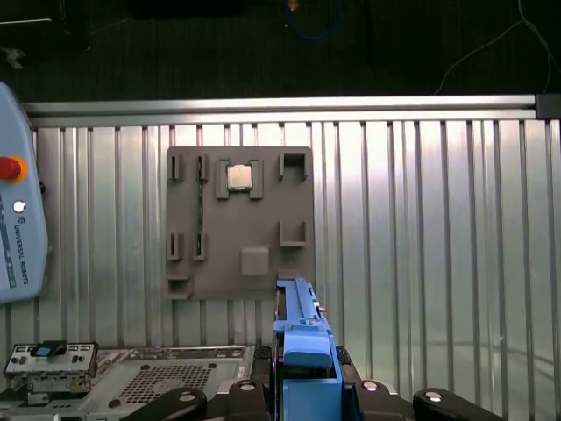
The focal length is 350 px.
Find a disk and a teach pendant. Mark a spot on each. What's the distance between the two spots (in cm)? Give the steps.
Disk: at (301, 328), depth ~ 13.8 cm
Teach pendant: at (13, 219), depth ~ 45.3 cm
Difference across the image ~ 36.3 cm
Depth difference = 45.3 - 13.8 = 31.5 cm
Total distance = sqrt(difference across the image**2 + depth difference**2) = sqrt(36.3**2 + 31.5**2) = 48.1 cm
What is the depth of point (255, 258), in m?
0.355
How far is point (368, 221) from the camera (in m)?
0.504
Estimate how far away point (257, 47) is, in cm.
131.4
